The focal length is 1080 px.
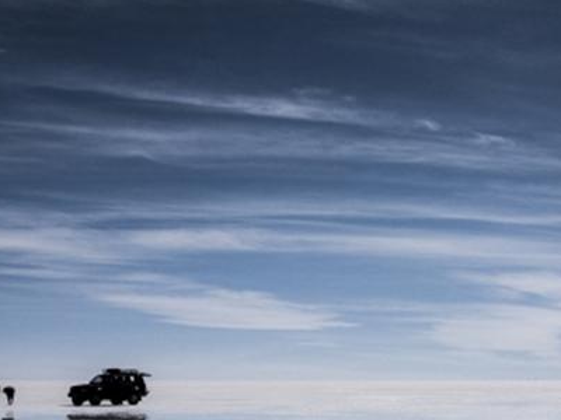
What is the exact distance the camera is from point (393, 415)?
61.7 metres

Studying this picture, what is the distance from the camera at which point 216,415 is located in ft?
200

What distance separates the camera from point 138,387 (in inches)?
2834

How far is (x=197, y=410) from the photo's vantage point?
67.9 metres

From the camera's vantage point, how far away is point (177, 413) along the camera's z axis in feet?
206
